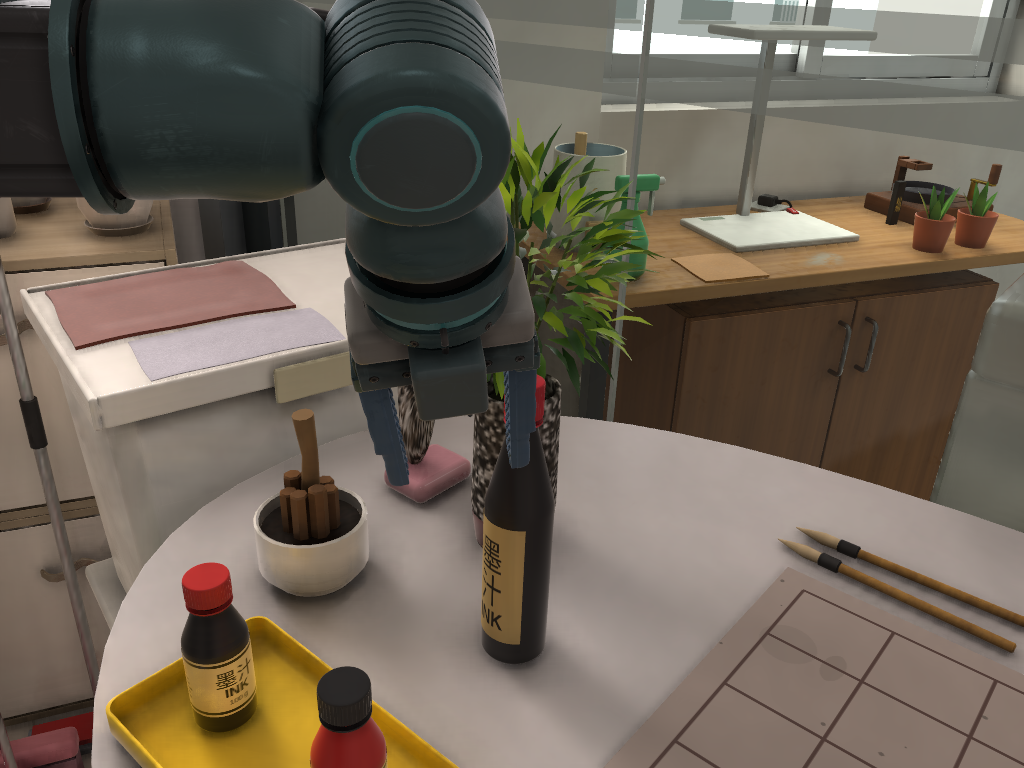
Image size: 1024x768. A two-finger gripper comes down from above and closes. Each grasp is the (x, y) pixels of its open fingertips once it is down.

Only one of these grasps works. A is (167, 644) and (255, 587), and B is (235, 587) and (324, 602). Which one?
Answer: A

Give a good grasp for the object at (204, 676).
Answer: [[170, 626], [251, 607]]

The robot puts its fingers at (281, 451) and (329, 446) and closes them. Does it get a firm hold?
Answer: Yes

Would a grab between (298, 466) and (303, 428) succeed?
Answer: Yes

